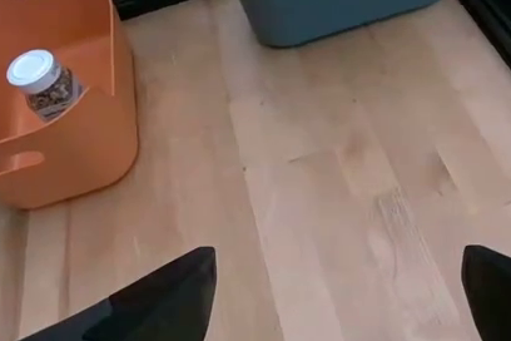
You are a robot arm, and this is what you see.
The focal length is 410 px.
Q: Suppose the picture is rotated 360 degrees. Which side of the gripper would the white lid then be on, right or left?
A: Left
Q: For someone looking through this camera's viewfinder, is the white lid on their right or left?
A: Left
